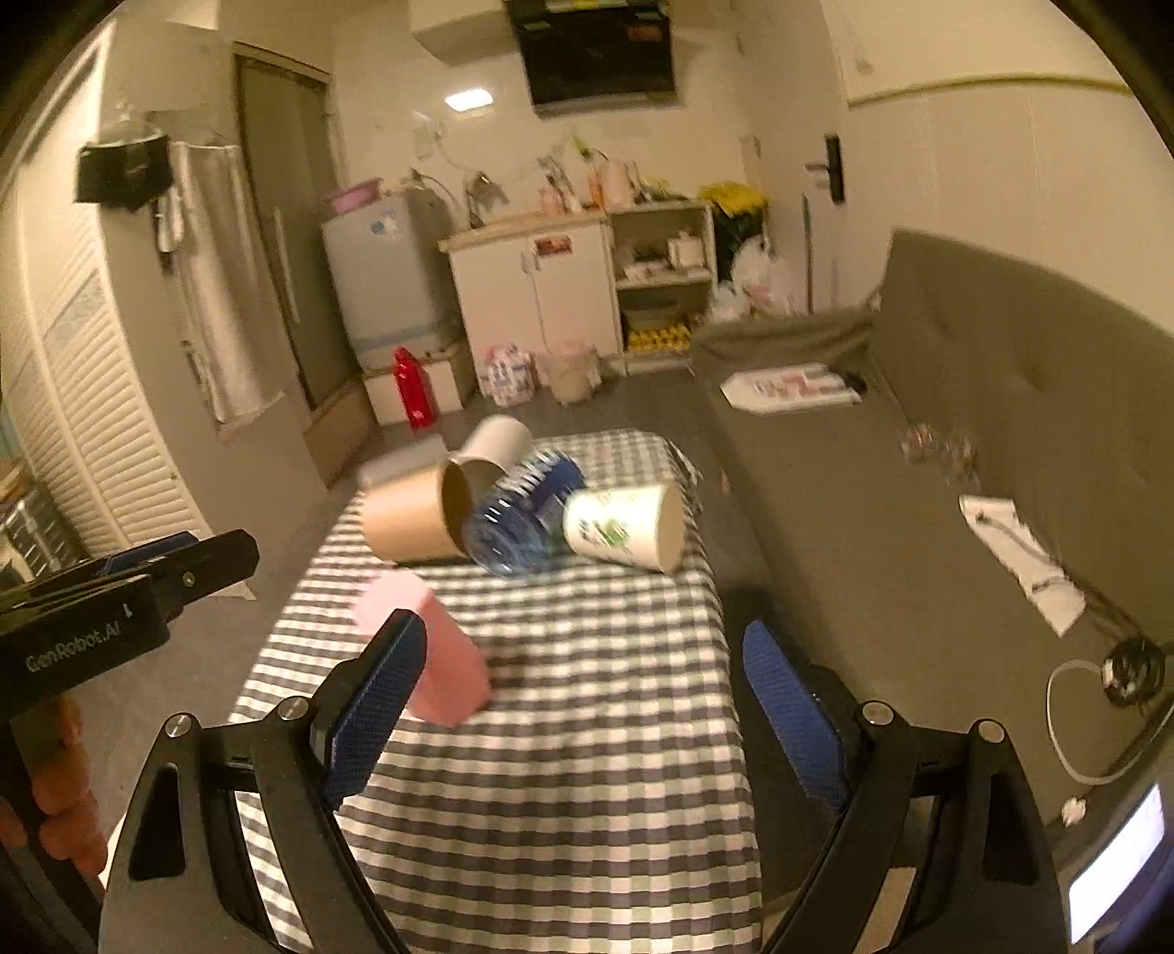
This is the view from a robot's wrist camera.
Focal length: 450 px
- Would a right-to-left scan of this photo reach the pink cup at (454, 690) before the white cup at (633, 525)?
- no
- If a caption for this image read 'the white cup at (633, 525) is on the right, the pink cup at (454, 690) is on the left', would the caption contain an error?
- no
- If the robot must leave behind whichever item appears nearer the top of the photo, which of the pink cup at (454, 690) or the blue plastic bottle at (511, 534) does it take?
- the pink cup
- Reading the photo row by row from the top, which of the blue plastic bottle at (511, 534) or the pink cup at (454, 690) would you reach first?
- the blue plastic bottle
